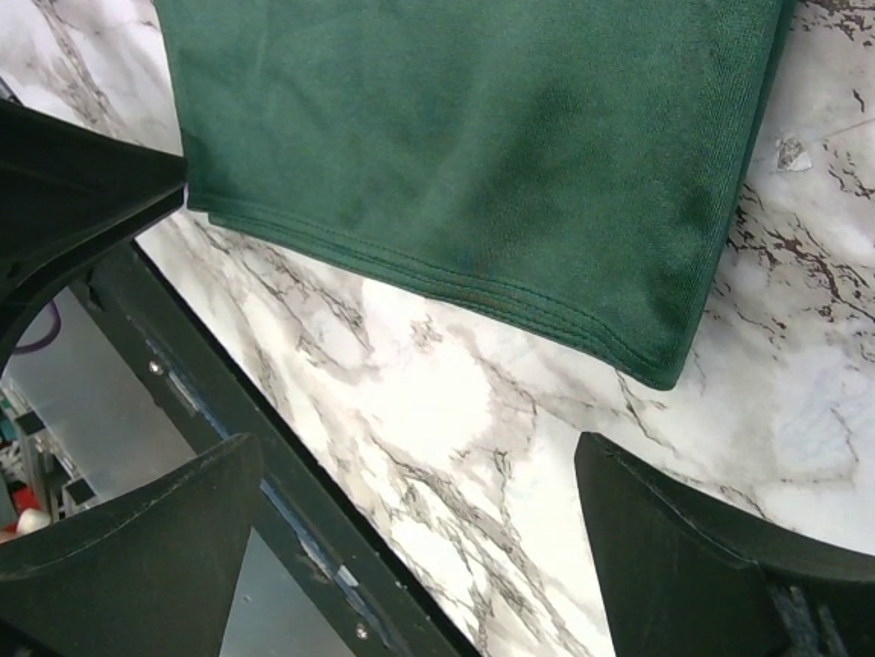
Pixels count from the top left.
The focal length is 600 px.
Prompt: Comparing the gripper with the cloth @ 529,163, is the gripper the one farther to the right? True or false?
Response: false

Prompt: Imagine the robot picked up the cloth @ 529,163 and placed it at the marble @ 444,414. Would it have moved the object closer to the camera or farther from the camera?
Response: farther

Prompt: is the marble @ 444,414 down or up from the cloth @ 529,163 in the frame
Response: down

